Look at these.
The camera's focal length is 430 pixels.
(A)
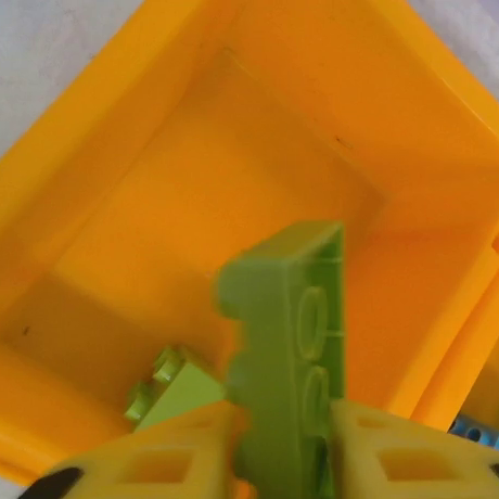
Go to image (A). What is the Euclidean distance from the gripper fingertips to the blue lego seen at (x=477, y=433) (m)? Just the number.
0.142
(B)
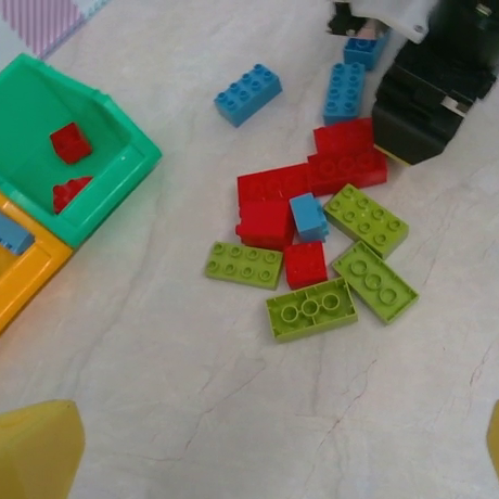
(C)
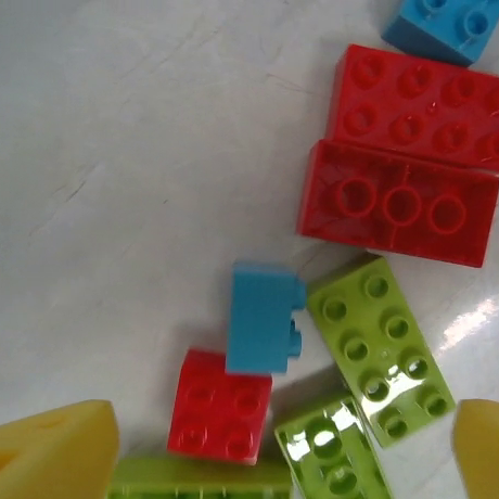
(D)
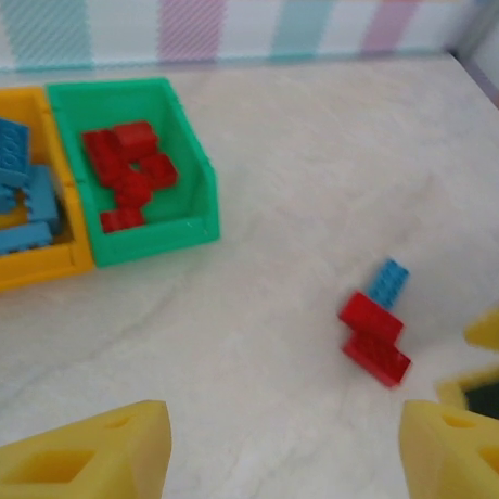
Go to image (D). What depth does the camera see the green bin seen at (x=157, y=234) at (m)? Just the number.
0.397
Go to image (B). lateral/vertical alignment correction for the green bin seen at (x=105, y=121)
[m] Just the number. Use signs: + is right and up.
[-0.170, 0.015]
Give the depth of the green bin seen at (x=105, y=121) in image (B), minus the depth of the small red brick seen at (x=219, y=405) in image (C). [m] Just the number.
0.263
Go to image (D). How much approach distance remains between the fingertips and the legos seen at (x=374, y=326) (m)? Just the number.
0.297
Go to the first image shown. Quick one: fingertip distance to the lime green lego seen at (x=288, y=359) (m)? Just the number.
0.033
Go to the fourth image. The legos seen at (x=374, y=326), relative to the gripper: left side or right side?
right
